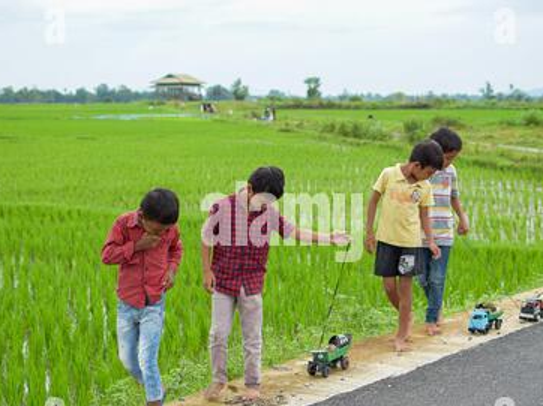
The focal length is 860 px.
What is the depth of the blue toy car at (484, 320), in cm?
542.2
